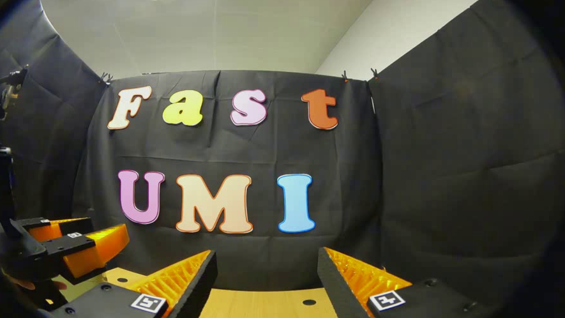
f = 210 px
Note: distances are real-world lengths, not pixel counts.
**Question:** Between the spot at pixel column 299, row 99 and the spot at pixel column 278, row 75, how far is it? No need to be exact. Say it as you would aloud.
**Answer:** twenty-five centimetres

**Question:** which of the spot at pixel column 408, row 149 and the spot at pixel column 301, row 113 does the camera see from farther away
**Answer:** the spot at pixel column 301, row 113

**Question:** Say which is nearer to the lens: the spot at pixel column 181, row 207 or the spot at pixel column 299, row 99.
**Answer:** the spot at pixel column 181, row 207

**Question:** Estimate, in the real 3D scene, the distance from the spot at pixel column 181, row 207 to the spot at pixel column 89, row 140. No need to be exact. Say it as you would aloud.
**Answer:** ninety-two centimetres

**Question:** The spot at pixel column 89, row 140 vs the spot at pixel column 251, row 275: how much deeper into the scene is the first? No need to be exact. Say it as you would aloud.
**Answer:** nineteen centimetres

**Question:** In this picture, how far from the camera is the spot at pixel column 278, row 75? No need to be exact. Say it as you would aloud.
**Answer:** one hundred sixteen centimetres

